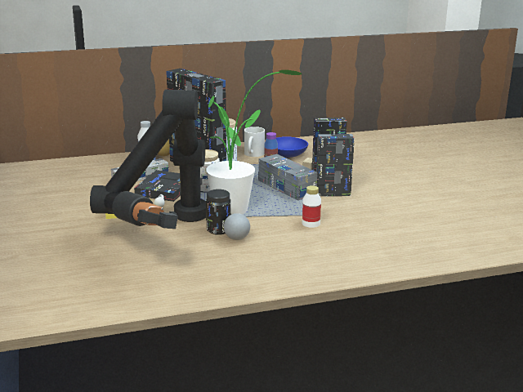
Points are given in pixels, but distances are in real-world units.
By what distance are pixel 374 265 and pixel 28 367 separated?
125.9 cm

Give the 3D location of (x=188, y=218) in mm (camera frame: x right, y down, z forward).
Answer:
(-191, 59, 1916)

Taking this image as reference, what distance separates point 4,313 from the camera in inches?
59.71

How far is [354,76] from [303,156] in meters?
0.48

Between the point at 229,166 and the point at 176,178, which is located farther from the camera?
the point at 176,178

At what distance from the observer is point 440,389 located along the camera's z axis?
2.28 meters

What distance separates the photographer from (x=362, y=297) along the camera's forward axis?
109.23 inches

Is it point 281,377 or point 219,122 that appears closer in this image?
point 219,122

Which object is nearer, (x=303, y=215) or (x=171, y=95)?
(x=171, y=95)

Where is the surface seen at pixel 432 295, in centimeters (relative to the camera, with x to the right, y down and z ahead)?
(65.4, 37.9, 279.6)

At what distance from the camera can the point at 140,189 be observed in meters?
2.07

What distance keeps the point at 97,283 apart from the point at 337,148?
0.78 metres

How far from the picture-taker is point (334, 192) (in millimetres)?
2094

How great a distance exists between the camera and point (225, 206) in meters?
1.83

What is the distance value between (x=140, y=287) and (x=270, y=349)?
0.95 metres

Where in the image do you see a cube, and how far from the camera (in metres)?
(168, 220), 1.588 metres

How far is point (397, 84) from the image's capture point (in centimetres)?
276.9

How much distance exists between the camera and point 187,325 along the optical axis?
258.9 cm
